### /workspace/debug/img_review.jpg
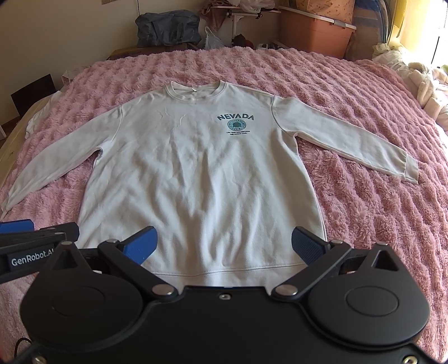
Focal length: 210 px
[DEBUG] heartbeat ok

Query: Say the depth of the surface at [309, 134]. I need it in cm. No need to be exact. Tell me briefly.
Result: Looks like 48 centimeters.
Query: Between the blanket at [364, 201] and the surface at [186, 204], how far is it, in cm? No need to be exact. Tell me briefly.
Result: The distance is about 38 centimeters.
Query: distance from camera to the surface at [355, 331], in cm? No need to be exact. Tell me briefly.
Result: I'd say 3 centimeters.
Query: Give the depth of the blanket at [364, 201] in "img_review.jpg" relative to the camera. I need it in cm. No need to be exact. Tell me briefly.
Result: Its depth is about 39 centimeters.
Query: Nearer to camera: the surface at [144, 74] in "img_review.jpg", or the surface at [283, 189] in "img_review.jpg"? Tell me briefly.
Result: The surface at [283, 189] in "img_review.jpg", by the look of it.
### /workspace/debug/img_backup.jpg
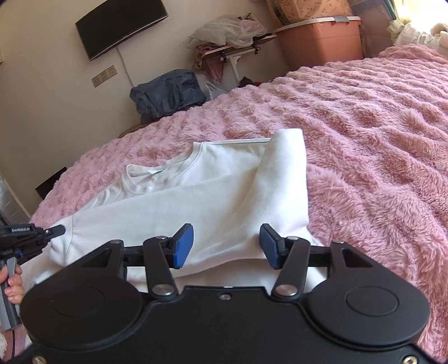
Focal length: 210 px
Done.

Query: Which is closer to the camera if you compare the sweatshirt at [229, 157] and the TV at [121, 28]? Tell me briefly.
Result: That would be the sweatshirt.
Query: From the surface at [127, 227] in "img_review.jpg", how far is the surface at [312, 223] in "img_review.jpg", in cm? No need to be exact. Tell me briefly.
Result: Roughly 34 centimeters.
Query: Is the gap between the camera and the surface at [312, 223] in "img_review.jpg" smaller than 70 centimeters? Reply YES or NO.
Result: YES
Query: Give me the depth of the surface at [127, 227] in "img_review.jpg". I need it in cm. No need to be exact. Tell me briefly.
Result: I'd estimate 35 centimeters.
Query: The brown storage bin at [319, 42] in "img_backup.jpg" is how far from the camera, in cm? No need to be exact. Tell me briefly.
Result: The brown storage bin at [319, 42] in "img_backup.jpg" sits about 90 centimeters away.
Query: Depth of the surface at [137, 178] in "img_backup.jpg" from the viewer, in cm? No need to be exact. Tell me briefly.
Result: The surface at [137, 178] in "img_backup.jpg" sits about 41 centimeters away.
